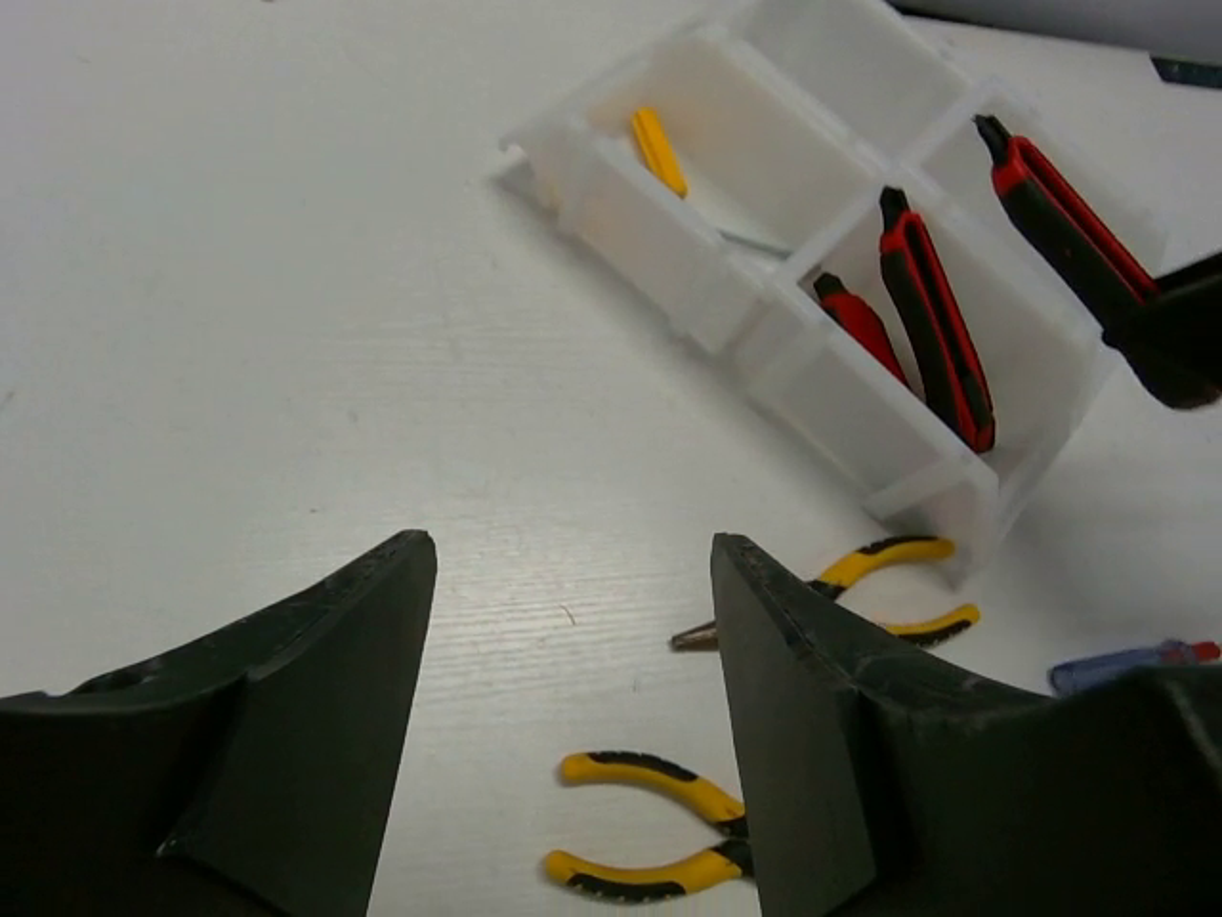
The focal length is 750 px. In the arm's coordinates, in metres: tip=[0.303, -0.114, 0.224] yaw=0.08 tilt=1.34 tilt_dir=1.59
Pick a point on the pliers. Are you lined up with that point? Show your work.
Pliers: at (728, 860)
Where the gripper would land if lowered straight down: (475, 702)
Gap right in the picture ≈ 0.111 m
Gap up in the picture ≈ -0.063 m
Picture right, in the arm's axes = (cos(yaw), sin(yaw)) = (cos(0.08), sin(0.08)) = (0.997, 0.080)
Picture up, in the arm's axes = (-sin(yaw), cos(yaw)) = (-0.080, 0.997)
Move = gap right * picture right + gap up * picture up = 0.111 * (0.997, 0.080) + (-0.063) * (-0.080, 0.997) = (0.116, -0.054) m
New position = tip + move = (0.303, -0.114) + (0.116, -0.054) = (0.419, -0.168) m
Length of the move = sqrt(0.116^2 + (-0.054)^2) = 0.128 m
Lined up (within 0.02 m)? 0.128 >= 0.02, so no
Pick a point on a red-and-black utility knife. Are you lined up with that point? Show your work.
Red-and-black utility knife: at (957, 396)
Where the gripper would land if lowered straight down: (475, 702)
Gap right in the picture ≈ 0.237 m
Gap up in the picture ≈ 0.159 m
Picture right, in the arm's axes = (cos(yaw), sin(yaw)) = (cos(0.08), sin(0.08)) = (0.997, 0.080)
Picture up, in the arm's axes = (-sin(yaw), cos(yaw)) = (-0.080, 0.997)
Move = gap right * picture right + gap up * picture up = 0.237 * (0.997, 0.080) + 0.159 * (-0.080, 0.997) = (0.224, 0.177) m
New position = tip + move = (0.303, -0.114) + (0.224, 0.177) = (0.527, 0.063) m
Length of the move = sqrt(0.224^2 + 0.177^2) = 0.285 m
Lined up (within 0.02 m)? 0.285 >= 0.02, so no
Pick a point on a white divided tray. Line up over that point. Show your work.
White divided tray: at (799, 106)
Where the gripper would land if lowered straight down: (475, 702)
Gap right in the picture ≈ 0.144 m
Gap up in the picture ≈ 0.307 m
Picture right, in the arm's axes = (cos(yaw), sin(yaw)) = (cos(0.08), sin(0.08)) = (0.997, 0.080)
Picture up, in the arm's axes = (-sin(yaw), cos(yaw)) = (-0.080, 0.997)
Move = gap right * picture right + gap up * picture up = 0.144 * (0.997, 0.080) + 0.307 * (-0.080, 0.997) = (0.119, 0.318) m
New position = tip + move = (0.303, -0.114) + (0.119, 0.318) = (0.422, 0.204) m
Length of the move = sqrt(0.119^2 + 0.318^2) = 0.340 m
Lined up already (within 0.02 m)? 0.340 >= 0.02, so no
